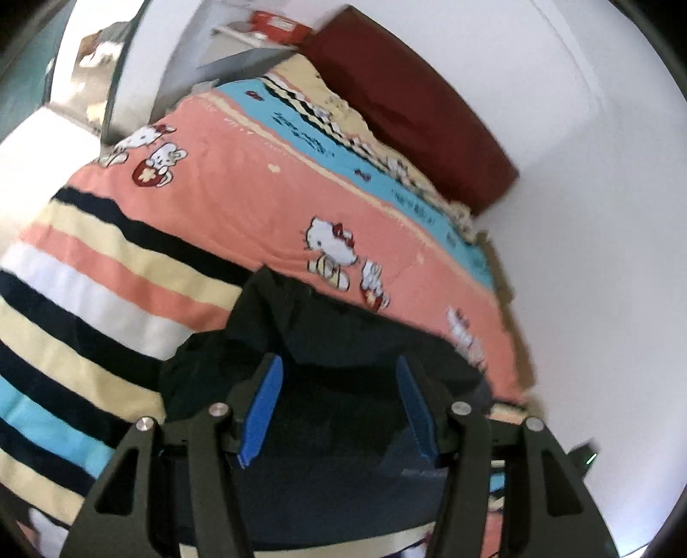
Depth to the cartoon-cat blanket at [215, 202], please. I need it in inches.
16.0

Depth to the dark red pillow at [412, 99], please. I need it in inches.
41.0

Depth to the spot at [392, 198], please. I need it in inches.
36.8

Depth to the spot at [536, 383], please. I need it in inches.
33.4

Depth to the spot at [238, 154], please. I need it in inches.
20.1

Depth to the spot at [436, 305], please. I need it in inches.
30.2

